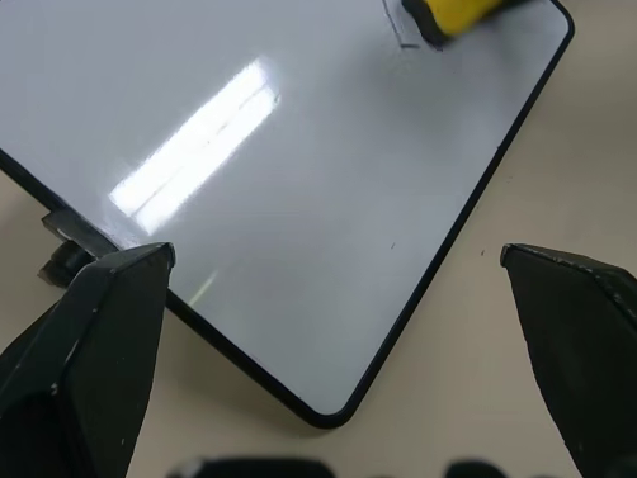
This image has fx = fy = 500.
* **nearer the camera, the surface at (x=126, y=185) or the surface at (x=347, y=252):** The surface at (x=126, y=185).
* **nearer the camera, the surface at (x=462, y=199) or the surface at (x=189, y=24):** The surface at (x=189, y=24).
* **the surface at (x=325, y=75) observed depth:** 8.5 inches.
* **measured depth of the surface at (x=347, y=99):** 8.6 inches.
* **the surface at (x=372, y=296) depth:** 8.0 inches.
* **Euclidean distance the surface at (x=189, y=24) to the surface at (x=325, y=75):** 2.4 inches.
